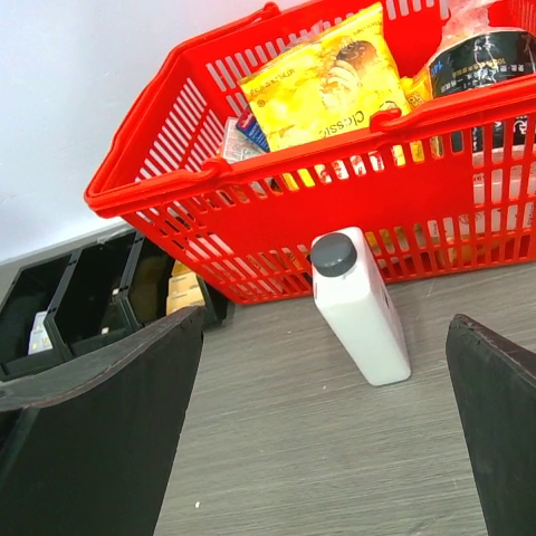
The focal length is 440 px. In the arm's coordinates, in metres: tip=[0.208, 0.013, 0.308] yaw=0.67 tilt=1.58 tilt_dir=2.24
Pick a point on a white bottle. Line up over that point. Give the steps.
White bottle: pixel (352, 296)
Going straight down, the gripper lands at: (454, 506)
Gap right in the picture ≈ -0.033 m
Gap up in the picture ≈ 0.116 m
Picture right, in the arm's axes = (cos(yaw), sin(yaw)) = (cos(0.67), sin(0.67)) = (0.784, 0.621)
Picture up, in the arm's axes = (-sin(yaw), cos(yaw)) = (-0.621, 0.784)
Move = gap right × picture right + gap up × picture up = -0.033 × (0.784, 0.621) + 0.116 × (-0.621, 0.784) = (-0.098, 0.070) m
Goal = tip + move = (0.208, 0.013) + (-0.098, 0.070) = (0.110, 0.083) m
Length of the move = √((-0.098)² + 0.070²) = 0.120 m
Lined up before moving (within 0.02 m)? 0.120 ≥ 0.02, so no
